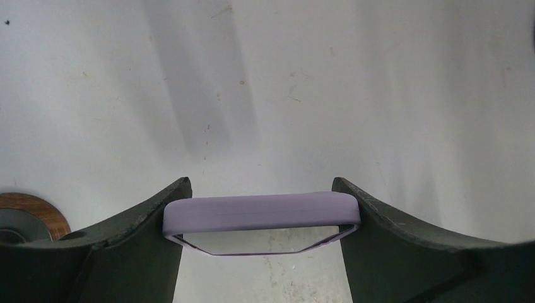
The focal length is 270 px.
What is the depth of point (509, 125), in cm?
35.8
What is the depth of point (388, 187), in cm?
32.9
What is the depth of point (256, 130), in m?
0.287
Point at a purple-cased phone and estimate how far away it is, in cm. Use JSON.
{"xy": [325, 208], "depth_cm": 9.7}
